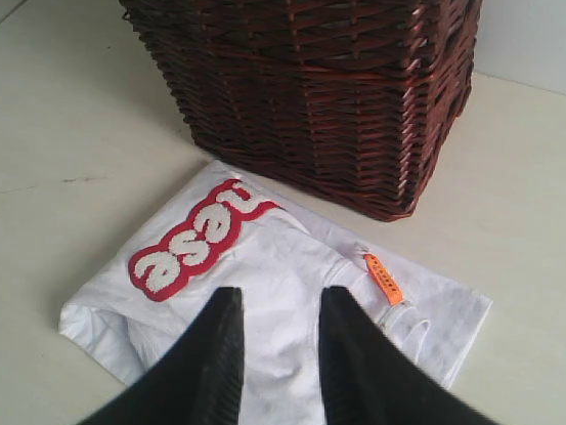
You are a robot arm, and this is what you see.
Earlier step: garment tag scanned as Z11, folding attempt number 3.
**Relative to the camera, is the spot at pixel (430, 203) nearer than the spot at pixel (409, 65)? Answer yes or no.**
no

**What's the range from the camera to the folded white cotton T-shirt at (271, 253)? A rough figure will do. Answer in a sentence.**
Along the camera's viewing axis, the folded white cotton T-shirt at (271, 253) is 51cm out.

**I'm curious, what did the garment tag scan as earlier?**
The garment tag scanned as Z11.

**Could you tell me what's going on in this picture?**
A white garment with pale letters on a red patch lies loosely folded on a light surface, with a small orange item on its right side. A dark brown wicker basket stands just behind it. Two dark gripper fingers reach in from the bottom of the view.

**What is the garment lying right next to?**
A woven wicker basket

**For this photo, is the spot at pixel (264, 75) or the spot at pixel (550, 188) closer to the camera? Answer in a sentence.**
Depth-wise, of the spot at pixel (264, 75) and the spot at pixel (550, 188), the nearer is the spot at pixel (264, 75).

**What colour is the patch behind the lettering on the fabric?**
Red

